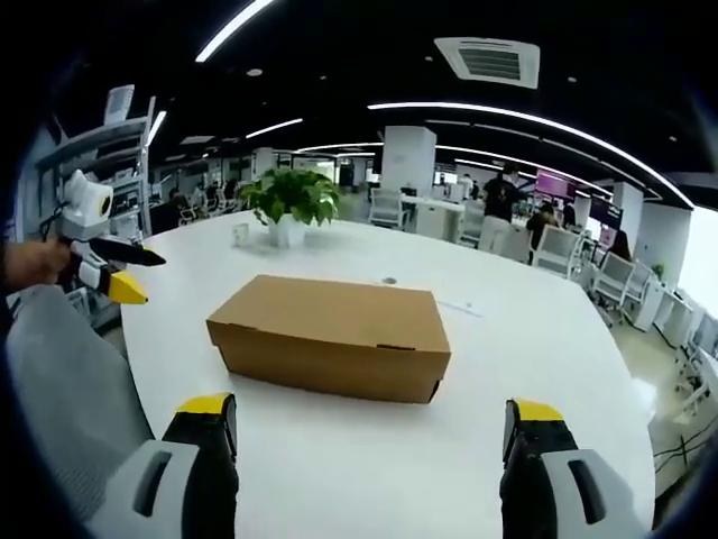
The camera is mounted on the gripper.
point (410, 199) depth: 130 inches
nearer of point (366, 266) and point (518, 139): Point (366, 266)
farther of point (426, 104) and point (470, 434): Point (426, 104)
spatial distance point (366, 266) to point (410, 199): 116 inches
